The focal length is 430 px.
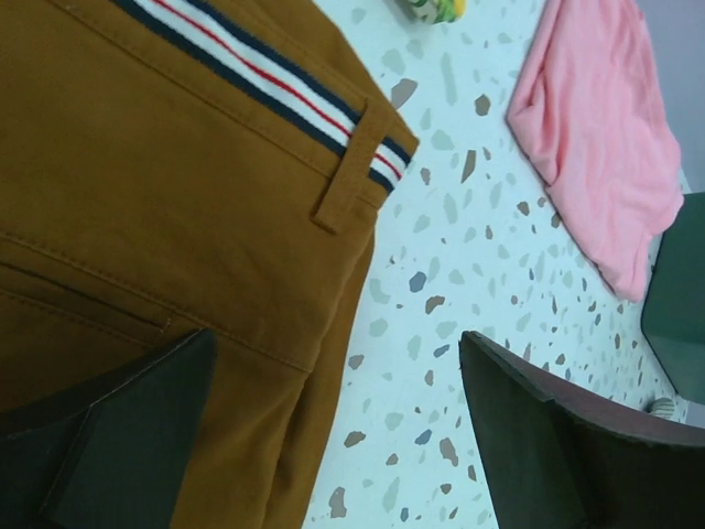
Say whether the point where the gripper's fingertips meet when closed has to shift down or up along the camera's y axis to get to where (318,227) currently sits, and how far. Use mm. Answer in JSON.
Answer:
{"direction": "up", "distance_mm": 40}

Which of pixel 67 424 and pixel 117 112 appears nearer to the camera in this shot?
pixel 67 424

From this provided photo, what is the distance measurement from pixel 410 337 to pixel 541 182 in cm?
18.9

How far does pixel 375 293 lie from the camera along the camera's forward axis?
24.3cm

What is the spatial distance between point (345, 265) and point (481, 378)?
2.94 inches

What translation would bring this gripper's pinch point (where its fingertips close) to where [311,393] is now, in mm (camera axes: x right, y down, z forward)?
(-13, 31, 40)

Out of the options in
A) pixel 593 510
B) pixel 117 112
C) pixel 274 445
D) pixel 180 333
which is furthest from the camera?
pixel 274 445

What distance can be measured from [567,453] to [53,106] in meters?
0.148

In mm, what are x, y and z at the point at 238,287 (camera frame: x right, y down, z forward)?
(-43, 7, 152)

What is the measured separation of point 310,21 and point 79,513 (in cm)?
18.5

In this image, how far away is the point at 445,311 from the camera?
0.286 m

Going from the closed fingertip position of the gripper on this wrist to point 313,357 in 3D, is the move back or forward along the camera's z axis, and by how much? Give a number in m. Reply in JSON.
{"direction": "forward", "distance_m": 0.030}

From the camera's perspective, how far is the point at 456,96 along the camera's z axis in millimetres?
279

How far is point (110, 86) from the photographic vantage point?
0.121 m

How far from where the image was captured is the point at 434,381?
0.283m

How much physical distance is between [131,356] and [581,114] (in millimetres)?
385

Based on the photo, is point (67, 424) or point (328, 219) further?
point (328, 219)

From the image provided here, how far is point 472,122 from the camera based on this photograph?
290 millimetres

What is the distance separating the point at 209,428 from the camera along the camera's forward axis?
0.152m

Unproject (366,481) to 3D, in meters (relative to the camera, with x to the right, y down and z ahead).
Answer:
(0.004, 0.124, 0.249)

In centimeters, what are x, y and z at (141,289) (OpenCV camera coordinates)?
(-6.9, 0.7, 13.6)

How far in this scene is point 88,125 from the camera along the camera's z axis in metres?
0.120

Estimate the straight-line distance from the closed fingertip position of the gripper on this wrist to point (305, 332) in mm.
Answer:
26

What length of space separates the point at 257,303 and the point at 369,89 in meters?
0.115

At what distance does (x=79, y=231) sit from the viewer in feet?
0.406

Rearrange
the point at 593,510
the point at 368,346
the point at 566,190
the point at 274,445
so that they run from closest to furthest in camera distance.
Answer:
the point at 593,510, the point at 274,445, the point at 368,346, the point at 566,190

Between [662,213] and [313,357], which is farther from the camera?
[662,213]
